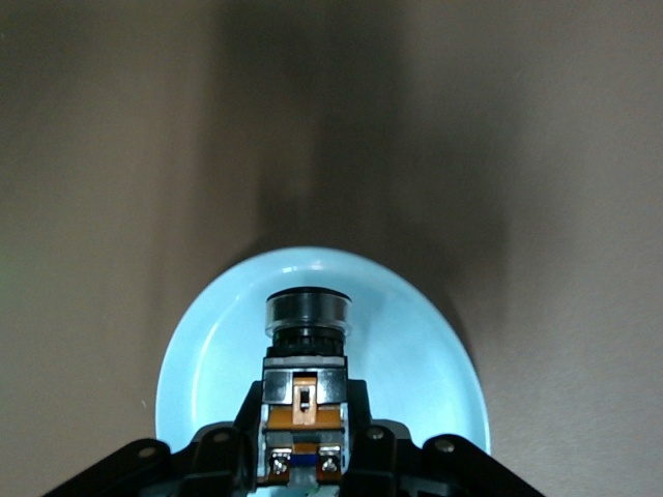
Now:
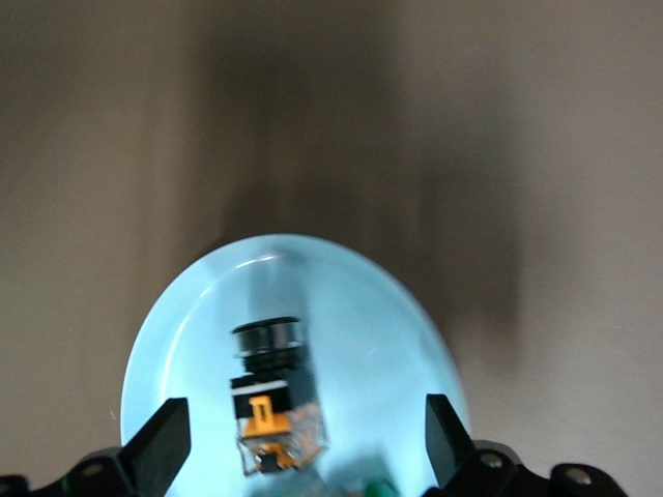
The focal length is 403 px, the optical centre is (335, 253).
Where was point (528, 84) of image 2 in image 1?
[573, 114]
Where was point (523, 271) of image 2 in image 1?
[554, 299]
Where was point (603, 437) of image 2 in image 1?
[619, 461]
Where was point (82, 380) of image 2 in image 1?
[113, 368]
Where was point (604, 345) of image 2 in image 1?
[627, 375]
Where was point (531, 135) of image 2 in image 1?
[572, 166]
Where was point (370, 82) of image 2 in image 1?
[413, 98]
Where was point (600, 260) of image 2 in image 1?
[630, 294]
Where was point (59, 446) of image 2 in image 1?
[91, 428]
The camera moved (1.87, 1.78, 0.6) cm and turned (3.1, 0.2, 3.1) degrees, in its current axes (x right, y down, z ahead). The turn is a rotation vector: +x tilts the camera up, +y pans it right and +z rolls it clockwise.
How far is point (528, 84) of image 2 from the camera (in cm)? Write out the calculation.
Same point in image 1: (573, 114)
Lens distortion: small
With the camera's turn undone = (573, 114) rotated by (-3.1, -0.2, -3.1) degrees = (560, 126)
Disparity in y = 126 - 84 = 42 px
Pixels from centre = 126 - 253 = -127 px
Depth = (focal length * move down - pixels from centre * move ahead) / disparity = (403 * 1.78 - (-127) * 0.6) / 42 = (717.34 - (-76.2)) / 42 = 793.54 / 42 = 18.9 cm
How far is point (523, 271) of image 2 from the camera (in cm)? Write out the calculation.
Same point in image 1: (554, 299)
Lens distortion: small
With the camera's turn undone = (554, 299) rotated by (-3.1, -0.2, -3.1) degrees = (556, 309)
Disparity in y = 309 - 271 = 38 px
Pixels from centre = 309 - 253 = 56 px
Depth = (focal length * move down - pixels from centre * move ahead) / disparity = (403 * 1.78 - 56 * 0.6) / 38 = (717.34 - 33.6) / 38 = 683.74 / 38 = 18.0 cm
